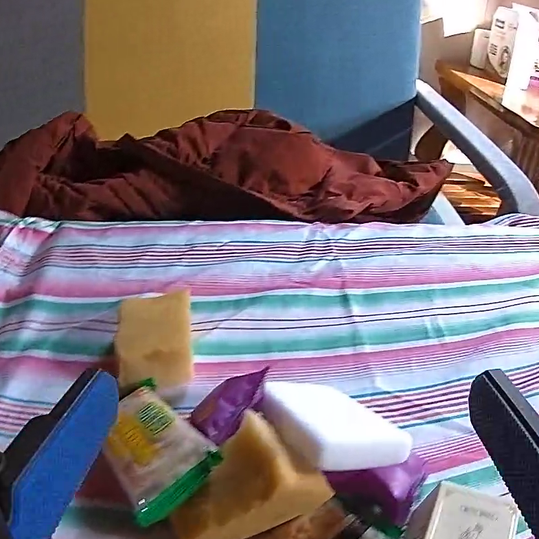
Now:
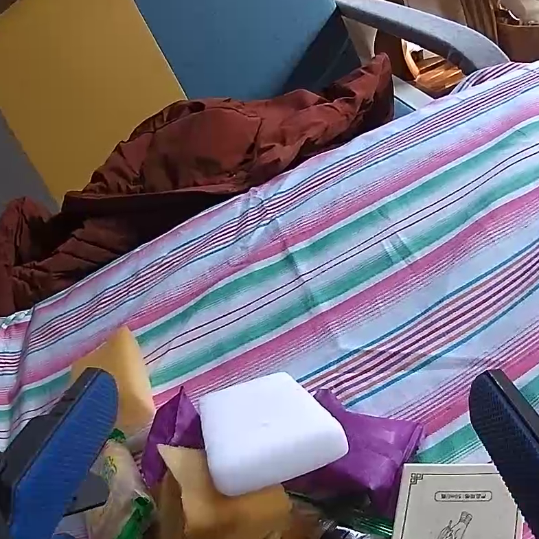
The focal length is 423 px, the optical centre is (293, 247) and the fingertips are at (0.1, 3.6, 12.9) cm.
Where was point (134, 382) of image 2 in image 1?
[193, 344]
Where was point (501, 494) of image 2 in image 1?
[504, 516]
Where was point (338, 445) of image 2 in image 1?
[399, 453]
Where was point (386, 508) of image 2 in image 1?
[397, 517]
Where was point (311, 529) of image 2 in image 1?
[338, 518]
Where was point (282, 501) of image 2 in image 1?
[327, 488]
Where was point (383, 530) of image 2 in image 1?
[392, 533]
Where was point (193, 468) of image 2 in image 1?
[269, 435]
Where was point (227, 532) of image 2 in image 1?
[275, 501]
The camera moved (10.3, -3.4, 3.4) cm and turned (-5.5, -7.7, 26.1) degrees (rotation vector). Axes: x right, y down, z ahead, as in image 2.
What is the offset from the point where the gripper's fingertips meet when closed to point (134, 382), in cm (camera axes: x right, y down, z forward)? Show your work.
In image 1: (193, 344)
Lens distortion: too large to triangulate
Depth ≈ 25.5 cm
Right of the camera ≈ -10.4 cm
Down from the camera ≈ 8.9 cm
From the fingertips = (right, down, depth) - fingertips = (-10.4, 8.9, 25.5) - (0.1, 3.6, 12.9) = (-10.5, 5.3, 12.6) cm
Between the fingers? no
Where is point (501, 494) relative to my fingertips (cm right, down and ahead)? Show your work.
In image 1: (504, 516)
Lens distortion: too large to triangulate
Depth ≈ 12.6 cm
Right of the camera ≈ 7.9 cm
Down from the camera ≈ 9.4 cm
From the fingertips = (right, down, depth) - fingertips = (7.9, 9.4, 12.6) - (0.1, 3.6, 12.9) = (7.8, 5.8, -0.3) cm
Between the fingers? no
